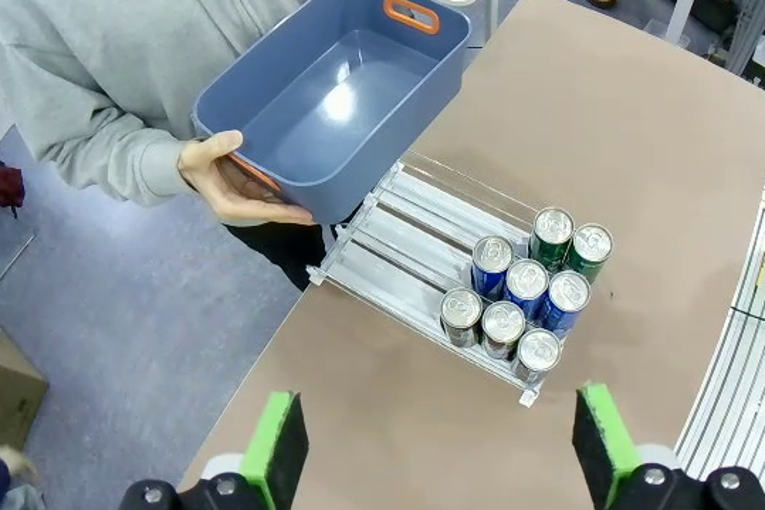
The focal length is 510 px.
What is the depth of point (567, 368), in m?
0.696
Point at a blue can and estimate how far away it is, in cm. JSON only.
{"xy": [569, 287], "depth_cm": 59.6}
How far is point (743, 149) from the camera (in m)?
0.830
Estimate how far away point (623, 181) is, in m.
0.813
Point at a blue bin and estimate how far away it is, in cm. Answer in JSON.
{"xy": [332, 95], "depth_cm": 61.4}
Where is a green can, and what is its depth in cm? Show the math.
Pixel: (554, 226)
Edge pixels: (532, 233), (569, 244)
Size in pixels = sqrt((569 - 532)**2 + (244 - 233)**2) = 39 px
True size ~ 4.9 cm
Distance = focal length * true size / size in pixels = 510 * 4.9 / 39 = 64.1 cm
